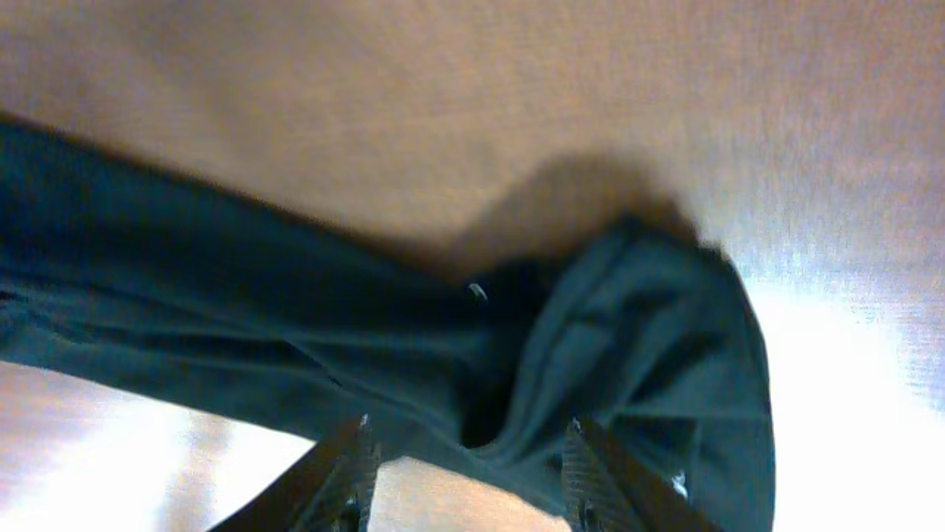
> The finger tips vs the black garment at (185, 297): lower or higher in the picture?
lower
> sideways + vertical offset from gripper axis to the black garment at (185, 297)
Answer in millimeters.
left: 187 millimeters, then down: 79 millimeters
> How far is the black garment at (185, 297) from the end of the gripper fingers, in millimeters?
287 millimeters
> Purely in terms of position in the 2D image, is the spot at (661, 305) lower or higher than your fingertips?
higher
